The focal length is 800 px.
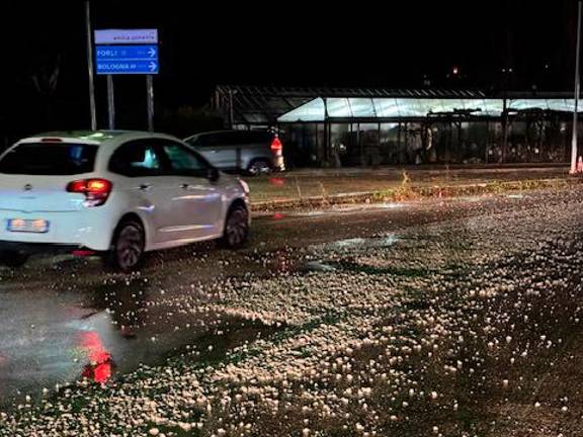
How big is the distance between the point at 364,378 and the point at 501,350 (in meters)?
1.40

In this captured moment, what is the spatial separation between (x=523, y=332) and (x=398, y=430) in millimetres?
2603

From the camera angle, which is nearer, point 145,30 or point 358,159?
point 145,30

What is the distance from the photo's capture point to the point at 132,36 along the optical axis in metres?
21.3

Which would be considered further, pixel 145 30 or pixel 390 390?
pixel 145 30

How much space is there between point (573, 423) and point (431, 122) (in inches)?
1248

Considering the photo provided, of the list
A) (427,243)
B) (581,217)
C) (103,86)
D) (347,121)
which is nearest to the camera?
(427,243)

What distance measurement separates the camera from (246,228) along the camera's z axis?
12.0 m

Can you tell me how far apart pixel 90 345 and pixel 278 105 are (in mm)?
29416

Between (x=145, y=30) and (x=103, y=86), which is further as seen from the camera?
(x=103, y=86)

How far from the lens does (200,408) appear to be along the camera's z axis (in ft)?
17.1

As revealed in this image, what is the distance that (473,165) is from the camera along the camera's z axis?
34063 millimetres

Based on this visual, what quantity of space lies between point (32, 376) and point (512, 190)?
696 inches

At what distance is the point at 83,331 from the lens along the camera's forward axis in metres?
7.07

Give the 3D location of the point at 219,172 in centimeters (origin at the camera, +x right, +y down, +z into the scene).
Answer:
(-102, -65, 1130)

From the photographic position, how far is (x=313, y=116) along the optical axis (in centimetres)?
3494

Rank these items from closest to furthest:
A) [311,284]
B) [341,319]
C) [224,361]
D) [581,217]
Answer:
1. [224,361]
2. [341,319]
3. [311,284]
4. [581,217]

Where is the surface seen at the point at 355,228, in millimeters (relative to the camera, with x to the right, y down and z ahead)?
(1093, 164, 13609)

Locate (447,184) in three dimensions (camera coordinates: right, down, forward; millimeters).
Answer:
(4236, -918, 21672)

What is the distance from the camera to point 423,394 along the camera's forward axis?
5.52 meters

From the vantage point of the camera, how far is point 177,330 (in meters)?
7.12

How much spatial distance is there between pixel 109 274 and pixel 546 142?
32104 mm

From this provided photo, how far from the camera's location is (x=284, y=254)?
10953 mm
